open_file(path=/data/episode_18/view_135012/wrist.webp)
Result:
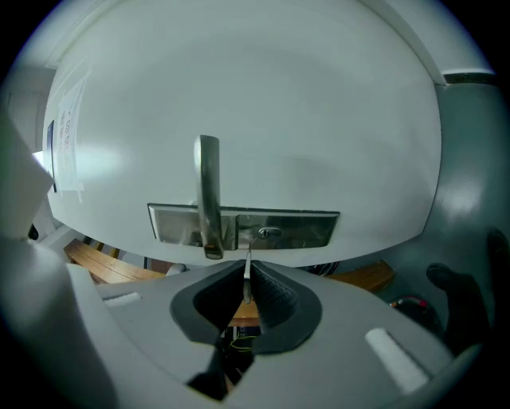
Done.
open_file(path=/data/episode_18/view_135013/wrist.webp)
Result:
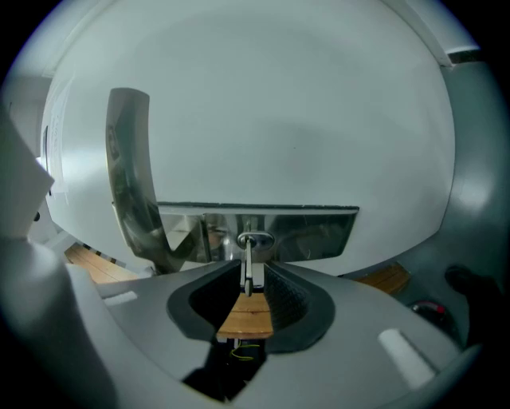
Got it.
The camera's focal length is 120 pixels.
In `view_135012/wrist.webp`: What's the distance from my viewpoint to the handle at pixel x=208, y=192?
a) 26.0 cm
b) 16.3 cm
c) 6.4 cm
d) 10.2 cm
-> d) 10.2 cm
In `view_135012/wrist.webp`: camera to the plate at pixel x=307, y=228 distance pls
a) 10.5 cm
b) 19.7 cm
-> b) 19.7 cm
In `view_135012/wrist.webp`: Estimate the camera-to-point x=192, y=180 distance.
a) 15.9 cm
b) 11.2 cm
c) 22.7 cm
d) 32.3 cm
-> a) 15.9 cm
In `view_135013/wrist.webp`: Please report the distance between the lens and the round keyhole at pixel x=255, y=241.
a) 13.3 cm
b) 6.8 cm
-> a) 13.3 cm
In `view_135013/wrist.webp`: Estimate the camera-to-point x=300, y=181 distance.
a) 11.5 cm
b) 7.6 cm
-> a) 11.5 cm
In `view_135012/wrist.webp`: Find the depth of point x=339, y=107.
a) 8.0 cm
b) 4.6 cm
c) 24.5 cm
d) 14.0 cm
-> d) 14.0 cm
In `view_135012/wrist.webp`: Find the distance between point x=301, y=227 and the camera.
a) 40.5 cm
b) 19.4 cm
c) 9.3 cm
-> b) 19.4 cm
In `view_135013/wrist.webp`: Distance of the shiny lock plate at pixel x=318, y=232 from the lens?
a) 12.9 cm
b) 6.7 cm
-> a) 12.9 cm
